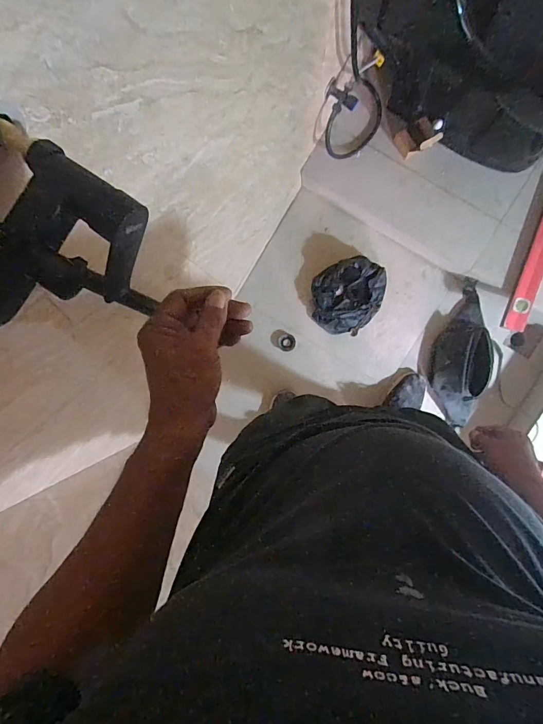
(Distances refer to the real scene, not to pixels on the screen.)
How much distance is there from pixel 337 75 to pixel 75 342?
0.942m

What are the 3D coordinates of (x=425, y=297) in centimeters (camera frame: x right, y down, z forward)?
(50.5, -21.0, 130.3)

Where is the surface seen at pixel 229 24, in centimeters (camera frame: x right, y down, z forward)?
(-5.6, -45.3, 53.4)

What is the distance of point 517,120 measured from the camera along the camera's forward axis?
1.061 metres

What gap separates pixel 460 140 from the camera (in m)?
1.177

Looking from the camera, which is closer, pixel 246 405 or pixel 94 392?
pixel 94 392

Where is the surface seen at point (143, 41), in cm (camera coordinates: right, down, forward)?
(-13.8, -34.3, 42.6)

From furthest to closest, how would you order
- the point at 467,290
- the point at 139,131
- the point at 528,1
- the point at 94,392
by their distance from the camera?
the point at 467,290 → the point at 528,1 → the point at 94,392 → the point at 139,131

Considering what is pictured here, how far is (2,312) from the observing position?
0.349 metres

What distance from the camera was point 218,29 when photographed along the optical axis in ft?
1.711

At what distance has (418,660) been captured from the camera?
169mm

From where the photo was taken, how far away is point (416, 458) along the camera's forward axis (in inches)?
12.91

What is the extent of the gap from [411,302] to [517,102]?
0.580m

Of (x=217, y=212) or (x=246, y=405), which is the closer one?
(x=217, y=212)

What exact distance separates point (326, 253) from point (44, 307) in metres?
0.970

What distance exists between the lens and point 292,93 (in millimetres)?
854

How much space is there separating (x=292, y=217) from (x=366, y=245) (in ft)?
0.859

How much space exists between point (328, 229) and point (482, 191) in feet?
1.550

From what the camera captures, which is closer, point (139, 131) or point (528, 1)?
point (139, 131)

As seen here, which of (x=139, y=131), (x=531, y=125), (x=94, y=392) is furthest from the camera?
(x=531, y=125)

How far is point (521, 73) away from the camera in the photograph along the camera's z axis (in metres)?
0.994

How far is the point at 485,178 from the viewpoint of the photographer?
3.916 feet

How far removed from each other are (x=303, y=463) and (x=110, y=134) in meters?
0.423
